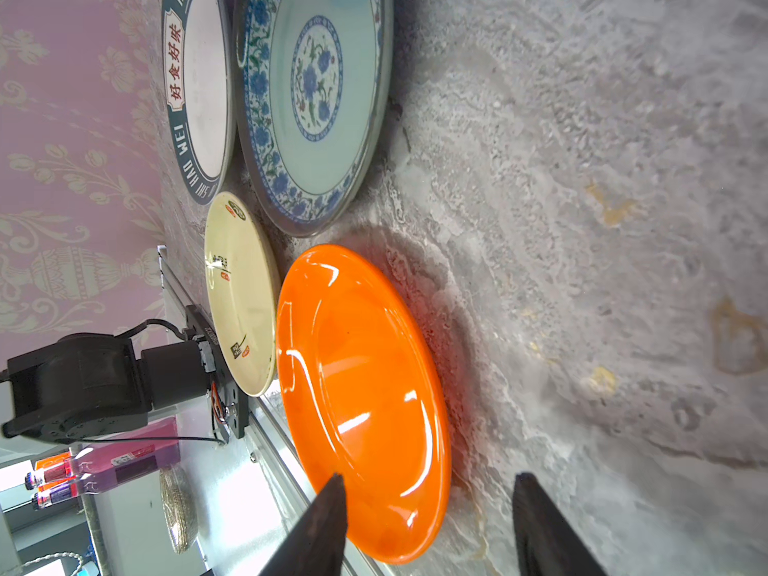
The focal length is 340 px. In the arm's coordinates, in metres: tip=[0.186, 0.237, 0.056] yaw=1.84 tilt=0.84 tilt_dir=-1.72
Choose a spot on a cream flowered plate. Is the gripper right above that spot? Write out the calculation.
Cream flowered plate: pixel (240, 264)
Where the gripper would land: (513, 429)
Offset right in the picture ≈ -0.264 m
Offset up in the picture ≈ 0.045 m
Picture right, in the arm's axes = (cos(yaw), sin(yaw)) = (cos(1.84), sin(1.84)) = (-0.266, 0.964)
Picture up, in the arm's axes = (-sin(yaw), cos(yaw)) = (-0.964, -0.266)
Move = offset right × picture right + offset up × picture up = -0.264 × (-0.266, 0.964) + 0.045 × (-0.964, -0.266) = (0.027, -0.266) m
Target = tip + move = (0.186, 0.237) + (0.027, -0.266) = (0.213, -0.029) m
Length of the move = √(0.027² + (-0.266)²) = 0.267 m
Lined up (within 0.02 m)? 0.267 ≥ 0.02, so no
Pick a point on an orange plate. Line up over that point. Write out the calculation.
Orange plate: pixel (359, 381)
Where the gripper would land: (513, 429)
Offset right in the picture ≈ -0.091 m
Offset up in the picture ≈ -0.007 m (measured parallel to the ground, though from here the point appears above the landing spot)
Picture right, in the arm's axes = (cos(yaw), sin(yaw)) = (cos(1.84), sin(1.84)) = (-0.266, 0.964)
Picture up, in the arm's axes = (-sin(yaw), cos(yaw)) = (-0.964, -0.266)
Move = offset right × picture right + offset up × picture up = -0.091 × (-0.266, 0.964) + (-0.007) × (-0.964, -0.266) = (0.031, -0.086) m
Target = tip + move = (0.186, 0.237) + (0.031, -0.086) = (0.217, 0.151) m
Length of the move = √(0.031² + (-0.086)²) = 0.091 m
Lined up to begin with (within 0.02 m)? 0.091 ≥ 0.02, so no
